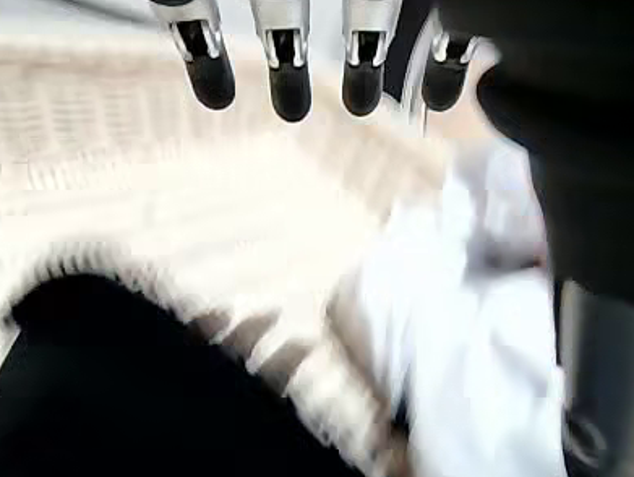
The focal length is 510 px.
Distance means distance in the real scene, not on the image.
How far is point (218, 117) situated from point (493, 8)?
298 mm

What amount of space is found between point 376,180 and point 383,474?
0.20 meters

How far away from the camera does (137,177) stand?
0.28 metres

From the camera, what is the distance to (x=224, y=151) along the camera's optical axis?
0.33 meters

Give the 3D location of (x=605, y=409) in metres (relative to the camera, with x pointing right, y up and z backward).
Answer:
(0.039, -0.023, -0.070)

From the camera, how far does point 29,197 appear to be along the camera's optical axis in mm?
237

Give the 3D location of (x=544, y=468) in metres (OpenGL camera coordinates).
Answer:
(0.085, -0.086, -0.193)

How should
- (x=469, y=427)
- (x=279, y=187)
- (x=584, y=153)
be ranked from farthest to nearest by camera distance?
(x=279, y=187) → (x=469, y=427) → (x=584, y=153)

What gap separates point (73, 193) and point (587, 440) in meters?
0.24

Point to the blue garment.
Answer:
(91, 442)

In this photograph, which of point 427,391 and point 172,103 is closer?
point 427,391

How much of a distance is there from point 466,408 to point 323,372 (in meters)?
0.07

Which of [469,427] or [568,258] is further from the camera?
[469,427]

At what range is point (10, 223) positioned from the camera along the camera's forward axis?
8.74 inches

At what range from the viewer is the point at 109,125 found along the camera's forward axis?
0.910 feet

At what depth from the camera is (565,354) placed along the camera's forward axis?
0.235 feet

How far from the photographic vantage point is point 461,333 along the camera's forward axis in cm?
23.3

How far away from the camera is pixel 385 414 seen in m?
0.24
